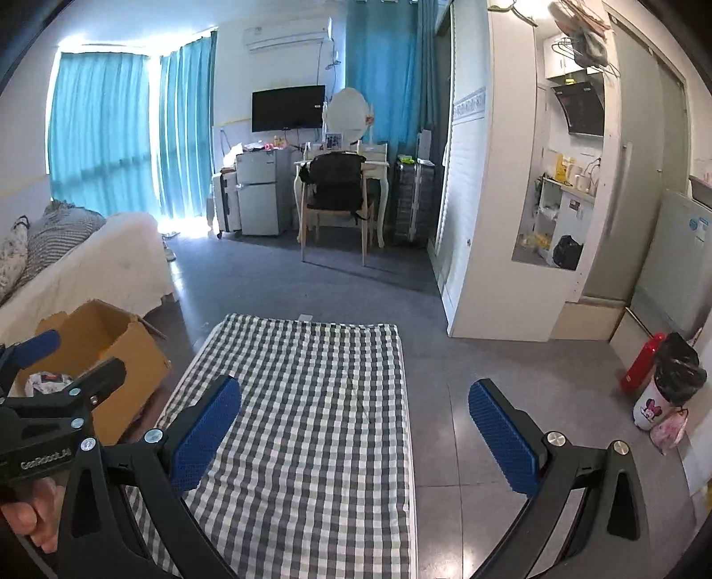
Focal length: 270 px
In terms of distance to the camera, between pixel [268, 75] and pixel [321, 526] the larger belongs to pixel [268, 75].
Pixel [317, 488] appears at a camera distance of 0.26 m.
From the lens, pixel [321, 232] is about 2.49 m away.
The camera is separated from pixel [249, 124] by 2.19 m.
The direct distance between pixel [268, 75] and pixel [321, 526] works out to 3.03 m.
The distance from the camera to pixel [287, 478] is 0.27 m.
